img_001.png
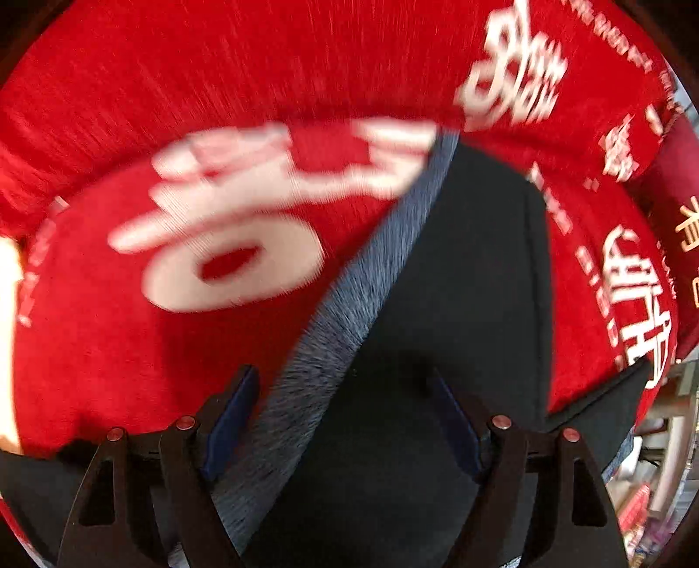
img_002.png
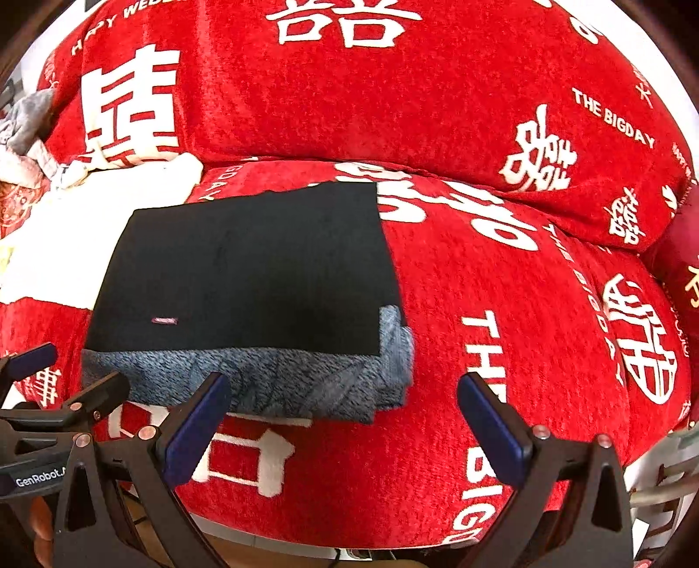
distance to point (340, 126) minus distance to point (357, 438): 0.191 m
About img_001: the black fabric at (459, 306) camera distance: 0.141 m
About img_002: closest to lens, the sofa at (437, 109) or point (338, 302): point (338, 302)
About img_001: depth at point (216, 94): 0.158 m
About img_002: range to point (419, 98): 0.325 m
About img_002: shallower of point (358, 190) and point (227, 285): point (227, 285)
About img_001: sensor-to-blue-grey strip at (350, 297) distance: 0.131 m
